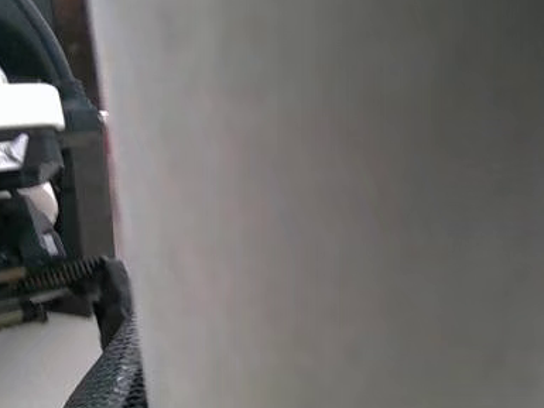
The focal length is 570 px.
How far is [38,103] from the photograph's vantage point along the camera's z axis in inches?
7.15

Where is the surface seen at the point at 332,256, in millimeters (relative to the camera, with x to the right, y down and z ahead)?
(5, 4, 47)

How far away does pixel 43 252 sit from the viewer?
8.05 inches

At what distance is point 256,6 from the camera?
0.138 ft

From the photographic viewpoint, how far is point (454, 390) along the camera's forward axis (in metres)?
0.050

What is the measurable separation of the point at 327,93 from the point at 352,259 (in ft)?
0.044

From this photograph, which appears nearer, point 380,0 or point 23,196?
point 380,0

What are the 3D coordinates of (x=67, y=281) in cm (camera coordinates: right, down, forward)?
(-7.9, 3.0, 22.2)

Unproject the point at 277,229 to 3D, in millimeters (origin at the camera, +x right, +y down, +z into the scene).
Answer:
(0, 2, 47)

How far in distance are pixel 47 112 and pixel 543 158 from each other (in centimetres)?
16.9

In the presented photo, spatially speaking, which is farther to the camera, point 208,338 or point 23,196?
point 23,196

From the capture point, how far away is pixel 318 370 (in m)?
0.051

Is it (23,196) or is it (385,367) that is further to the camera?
(23,196)

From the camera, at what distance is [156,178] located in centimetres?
5.1

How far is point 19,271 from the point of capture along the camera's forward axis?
0.203m

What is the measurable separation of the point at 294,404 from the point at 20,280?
0.183 m

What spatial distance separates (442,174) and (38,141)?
0.537 ft

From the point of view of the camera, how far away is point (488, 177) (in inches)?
1.69

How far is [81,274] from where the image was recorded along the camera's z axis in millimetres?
224

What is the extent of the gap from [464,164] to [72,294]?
21.2cm
